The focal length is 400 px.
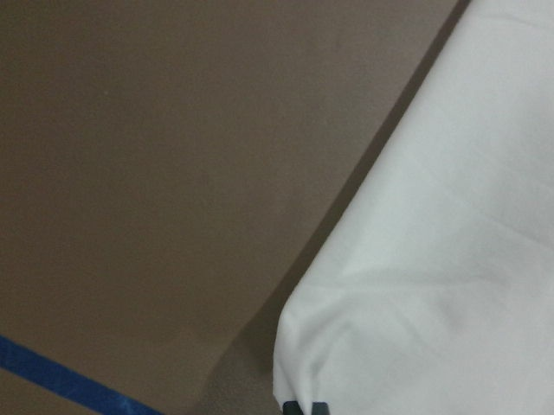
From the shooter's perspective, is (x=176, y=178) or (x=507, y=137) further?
(x=507, y=137)

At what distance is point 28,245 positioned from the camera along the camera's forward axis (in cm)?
15.6

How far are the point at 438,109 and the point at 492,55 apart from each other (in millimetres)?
43

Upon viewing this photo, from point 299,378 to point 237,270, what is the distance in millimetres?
52

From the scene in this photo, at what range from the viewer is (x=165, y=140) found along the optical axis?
0.166 metres

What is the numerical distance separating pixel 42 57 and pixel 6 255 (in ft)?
0.255

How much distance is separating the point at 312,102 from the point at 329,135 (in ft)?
0.055

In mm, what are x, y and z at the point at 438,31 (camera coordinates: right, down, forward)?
(80, -88, 199)

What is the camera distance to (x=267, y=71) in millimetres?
174

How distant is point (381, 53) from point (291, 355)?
0.145 metres

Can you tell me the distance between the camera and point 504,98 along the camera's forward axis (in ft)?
0.690

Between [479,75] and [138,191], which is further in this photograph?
[479,75]

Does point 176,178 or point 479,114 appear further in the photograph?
point 479,114

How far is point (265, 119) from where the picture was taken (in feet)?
0.576

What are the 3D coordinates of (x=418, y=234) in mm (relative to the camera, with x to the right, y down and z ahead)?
(71, 12, 202)

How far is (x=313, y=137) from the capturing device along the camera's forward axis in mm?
182

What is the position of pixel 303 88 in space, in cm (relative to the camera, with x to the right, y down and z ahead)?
(1.2, -5.4, 18.0)

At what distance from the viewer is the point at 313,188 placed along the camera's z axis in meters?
0.184

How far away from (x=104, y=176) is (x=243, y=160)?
57 mm

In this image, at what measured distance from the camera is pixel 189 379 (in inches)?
6.86

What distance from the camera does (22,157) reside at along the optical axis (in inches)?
6.08
